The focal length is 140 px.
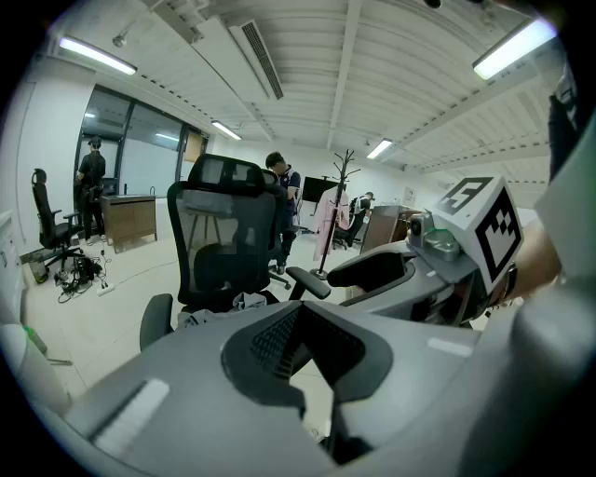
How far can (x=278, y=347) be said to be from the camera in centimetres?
7.7

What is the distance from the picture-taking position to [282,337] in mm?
81

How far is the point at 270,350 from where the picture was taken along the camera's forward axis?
7.0 centimetres

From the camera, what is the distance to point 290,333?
8.8 cm

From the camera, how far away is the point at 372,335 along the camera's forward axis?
0.052 meters

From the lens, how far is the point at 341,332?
0.061 meters
